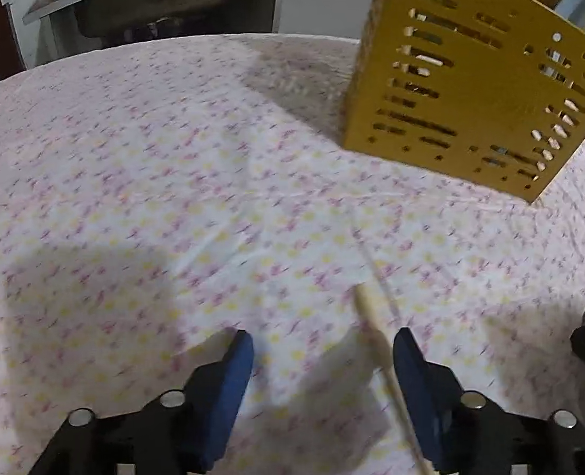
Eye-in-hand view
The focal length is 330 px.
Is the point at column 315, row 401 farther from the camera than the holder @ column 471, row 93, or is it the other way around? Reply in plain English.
The holder @ column 471, row 93 is the farther one.
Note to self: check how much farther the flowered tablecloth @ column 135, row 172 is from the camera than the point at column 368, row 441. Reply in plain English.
My estimate is 5.9 centimeters.
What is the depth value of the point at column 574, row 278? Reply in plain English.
Estimated at 16.1 centimeters.
